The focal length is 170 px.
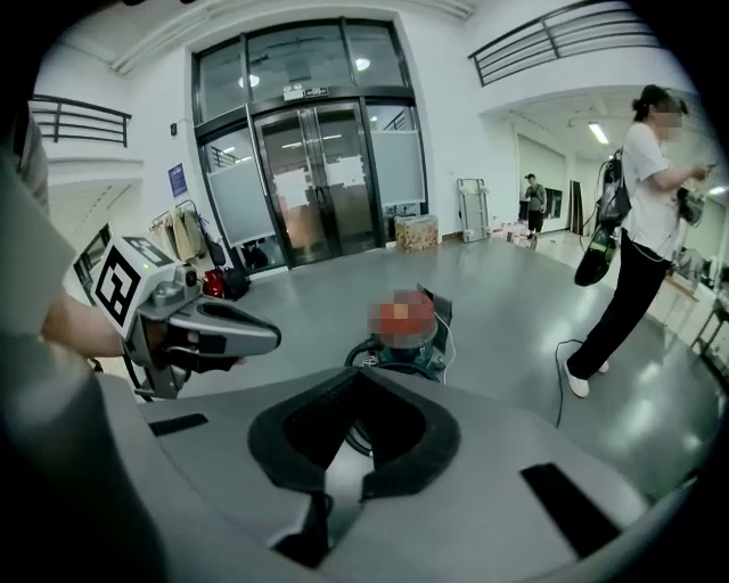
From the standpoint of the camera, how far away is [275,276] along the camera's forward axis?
2.71 m

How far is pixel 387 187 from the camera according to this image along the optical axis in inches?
103.94

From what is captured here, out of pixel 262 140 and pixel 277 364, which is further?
pixel 262 140

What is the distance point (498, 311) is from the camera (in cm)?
122.2

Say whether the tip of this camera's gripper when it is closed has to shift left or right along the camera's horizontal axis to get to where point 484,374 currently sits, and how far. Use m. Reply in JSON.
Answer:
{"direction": "right", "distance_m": 0.733}

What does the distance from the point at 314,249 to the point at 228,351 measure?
2.89m

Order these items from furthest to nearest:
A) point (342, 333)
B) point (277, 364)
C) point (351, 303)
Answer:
1. point (351, 303)
2. point (342, 333)
3. point (277, 364)

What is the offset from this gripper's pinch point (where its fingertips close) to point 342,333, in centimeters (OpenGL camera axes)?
(-13.6, -32.7, -123.6)

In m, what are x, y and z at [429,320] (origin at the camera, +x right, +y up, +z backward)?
(0.322, -0.162, -0.757)

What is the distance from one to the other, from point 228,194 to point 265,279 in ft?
5.04

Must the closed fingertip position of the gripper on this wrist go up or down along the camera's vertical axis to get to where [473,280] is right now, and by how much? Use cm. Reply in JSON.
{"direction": "up", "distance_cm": 10.6}

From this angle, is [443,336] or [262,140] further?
[262,140]

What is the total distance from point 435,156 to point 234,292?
12.083 feet

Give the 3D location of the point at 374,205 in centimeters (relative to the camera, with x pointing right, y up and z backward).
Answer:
(22.9, 132.0, -268.9)

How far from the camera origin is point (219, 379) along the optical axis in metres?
1.01

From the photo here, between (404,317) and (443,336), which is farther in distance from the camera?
(443,336)

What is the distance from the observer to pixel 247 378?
1026 millimetres

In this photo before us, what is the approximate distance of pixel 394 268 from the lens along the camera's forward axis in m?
2.26

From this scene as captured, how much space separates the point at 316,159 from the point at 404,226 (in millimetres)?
1687

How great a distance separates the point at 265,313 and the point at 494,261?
296.2cm

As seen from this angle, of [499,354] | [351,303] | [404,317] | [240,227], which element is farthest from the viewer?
[240,227]

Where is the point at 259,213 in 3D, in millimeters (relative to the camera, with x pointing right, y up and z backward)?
(-1611, 1150, -2408)

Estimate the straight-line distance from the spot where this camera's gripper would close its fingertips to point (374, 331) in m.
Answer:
0.75

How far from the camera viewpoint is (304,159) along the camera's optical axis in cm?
218.6

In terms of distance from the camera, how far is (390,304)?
2.709ft

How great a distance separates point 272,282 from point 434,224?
2.71 metres

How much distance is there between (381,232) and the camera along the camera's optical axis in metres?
2.91
